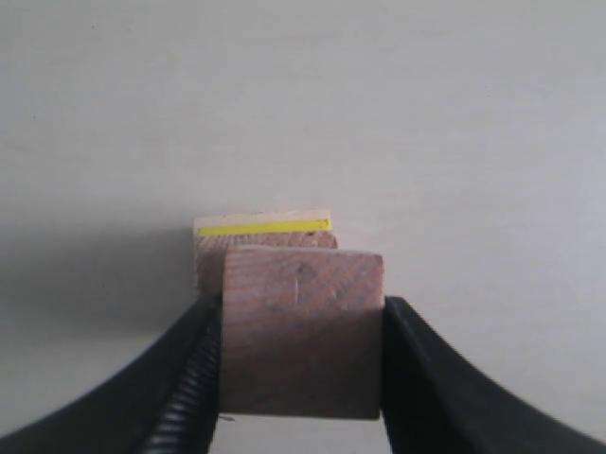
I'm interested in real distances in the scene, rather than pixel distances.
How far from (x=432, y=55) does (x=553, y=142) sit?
114 mm

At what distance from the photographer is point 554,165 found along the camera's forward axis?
35.8 cm

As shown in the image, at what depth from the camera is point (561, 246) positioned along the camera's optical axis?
0.353m

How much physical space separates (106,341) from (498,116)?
33.2 cm

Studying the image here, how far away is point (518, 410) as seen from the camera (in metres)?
0.069

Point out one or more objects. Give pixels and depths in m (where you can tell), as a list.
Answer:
- yellow cube (266, 229)
- smallest cube (301, 332): 0.098 m

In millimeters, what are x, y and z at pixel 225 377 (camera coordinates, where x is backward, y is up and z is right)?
(-106, -39, -17)

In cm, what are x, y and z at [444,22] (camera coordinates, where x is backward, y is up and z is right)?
(-36.3, 14.2, 11.1)

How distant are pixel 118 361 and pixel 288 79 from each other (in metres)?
0.237

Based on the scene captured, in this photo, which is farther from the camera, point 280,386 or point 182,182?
point 182,182

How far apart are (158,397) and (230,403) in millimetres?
11

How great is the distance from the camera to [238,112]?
348mm

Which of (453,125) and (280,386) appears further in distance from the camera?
(453,125)

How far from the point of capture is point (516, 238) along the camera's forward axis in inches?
13.84

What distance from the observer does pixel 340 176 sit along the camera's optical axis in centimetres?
34.8

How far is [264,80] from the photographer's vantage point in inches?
13.84

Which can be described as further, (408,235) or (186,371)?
(408,235)

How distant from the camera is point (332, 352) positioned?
87mm
